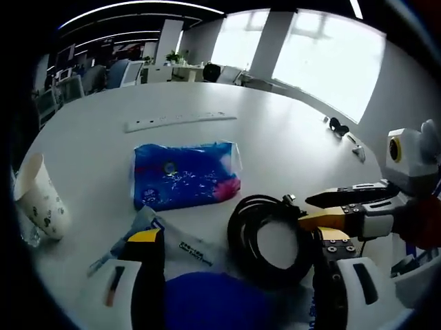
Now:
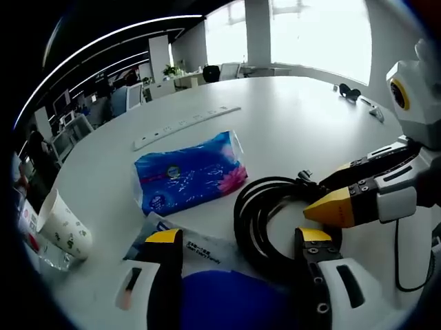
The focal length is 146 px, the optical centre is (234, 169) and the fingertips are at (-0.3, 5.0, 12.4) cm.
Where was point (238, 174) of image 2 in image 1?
[233, 185]
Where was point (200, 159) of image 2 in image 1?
[199, 162]
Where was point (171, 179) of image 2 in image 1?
[167, 175]
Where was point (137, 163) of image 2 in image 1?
[136, 151]
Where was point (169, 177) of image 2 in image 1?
[165, 173]
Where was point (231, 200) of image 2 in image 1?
[224, 208]
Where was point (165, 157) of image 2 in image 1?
[165, 151]
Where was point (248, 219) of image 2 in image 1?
[239, 229]
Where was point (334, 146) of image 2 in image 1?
[314, 176]
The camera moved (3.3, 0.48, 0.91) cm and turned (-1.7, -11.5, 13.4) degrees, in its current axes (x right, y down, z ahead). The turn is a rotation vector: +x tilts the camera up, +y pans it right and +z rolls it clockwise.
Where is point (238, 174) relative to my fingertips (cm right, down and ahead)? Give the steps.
Match in image 1: (233, 185)
Lens distortion: small
Corrected for the turn = (233, 185) rotated by (1.7, 11.5, -13.4) degrees = (266, 177)
Parallax in x = 266 - 238 = 28 px
Pixels from centre = 266 - 234 = 32 px
Depth = (focal length · move right - pixels from centre · move ahead) / parallax = (146 · 3.3 - 32 · 0.91) / 28 = (481.8 - 29.12) / 28 = 452.68 / 28 = 16.2 cm
Right of the camera = (x - centre x) · depth / focal length = (238 - 234) · 16.2 / 146 = 0.4 cm
Down from the camera = (y - centre y) · depth / focal length = (174 - 169) · 16.2 / 146 = 0.6 cm
Offset = (right, down, depth) - fingertips = (0.4, 0.6, 16.2) - (-0.3, 5.0, 12.4) = (0.7, -4.4, 3.8) cm
Would closing now pinch that exact spot? no
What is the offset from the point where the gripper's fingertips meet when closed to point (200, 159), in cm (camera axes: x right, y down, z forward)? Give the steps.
Match in image 1: (199, 162)
Lens distortion: small
Corrected for the turn = (199, 162) rotated by (1.7, 11.5, -13.4) degrees = (228, 163)
Parallax in x = 228 - 200 = 28 px
Pixels from centre = 228 - 234 = -6 px
Depth = (focal length · move right - pixels from centre · move ahead) / parallax = (146 · 3.3 - (-6) · 0.91) / 28 = (481.8 - (-5.46)) / 28 = 487.26 / 28 = 17.4 cm
Right of the camera = (x - centre x) · depth / focal length = (200 - 234) · 17.4 / 146 = -4.1 cm
Down from the camera = (y - centre y) · depth / focal length = (159 - 169) · 17.4 / 146 = -1.2 cm
Offset = (right, down, depth) - fingertips = (-4.1, -1.2, 17.4) - (-0.3, 5.0, 12.4) = (-3.8, -6.2, 5.0) cm
Would closing now pinch that exact spot? no
